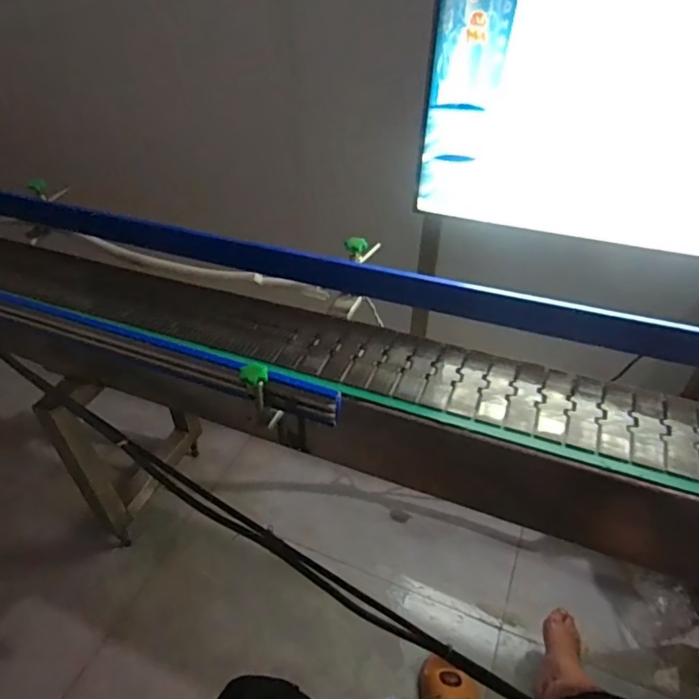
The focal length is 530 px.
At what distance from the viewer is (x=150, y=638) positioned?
1047 millimetres

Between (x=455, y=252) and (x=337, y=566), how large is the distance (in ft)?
2.596

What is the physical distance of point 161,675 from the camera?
100.3 centimetres

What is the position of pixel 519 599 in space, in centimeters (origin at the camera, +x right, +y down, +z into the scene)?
(39.2, 58.7, 123.3)

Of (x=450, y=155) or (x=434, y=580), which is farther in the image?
(x=434, y=580)

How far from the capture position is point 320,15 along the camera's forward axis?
1.441m

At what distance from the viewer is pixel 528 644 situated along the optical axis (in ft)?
3.762

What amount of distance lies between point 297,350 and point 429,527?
2.363 ft

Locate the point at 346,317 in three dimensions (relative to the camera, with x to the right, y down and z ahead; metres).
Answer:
(-0.008, -0.052, 0.940)

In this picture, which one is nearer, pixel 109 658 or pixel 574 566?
pixel 109 658

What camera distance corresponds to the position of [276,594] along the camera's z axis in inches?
46.04

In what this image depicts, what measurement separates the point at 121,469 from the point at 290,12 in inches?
48.34

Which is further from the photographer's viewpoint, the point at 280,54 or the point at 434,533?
the point at 280,54

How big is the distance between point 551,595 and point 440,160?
99.7 cm

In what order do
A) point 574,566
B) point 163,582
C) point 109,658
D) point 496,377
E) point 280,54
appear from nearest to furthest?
point 496,377 → point 109,658 → point 163,582 → point 574,566 → point 280,54

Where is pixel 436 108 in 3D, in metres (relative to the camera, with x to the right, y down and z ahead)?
(0.148, -0.422, 1.007)

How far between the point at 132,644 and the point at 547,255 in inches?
47.89

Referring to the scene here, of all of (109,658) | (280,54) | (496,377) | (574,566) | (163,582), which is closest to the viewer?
(496,377)

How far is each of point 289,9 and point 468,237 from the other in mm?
760

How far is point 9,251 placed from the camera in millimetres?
1141

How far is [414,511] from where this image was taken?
54.10 inches

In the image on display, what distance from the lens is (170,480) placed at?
0.938 metres

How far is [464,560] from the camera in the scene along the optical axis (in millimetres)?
1288
